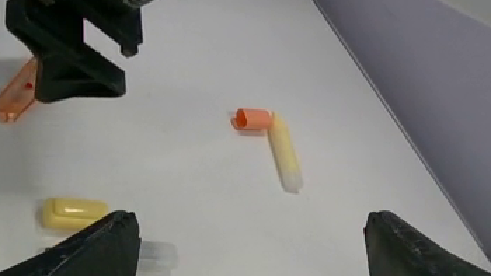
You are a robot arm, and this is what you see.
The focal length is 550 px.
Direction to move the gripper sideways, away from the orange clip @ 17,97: right.
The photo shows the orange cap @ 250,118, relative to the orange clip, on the right.
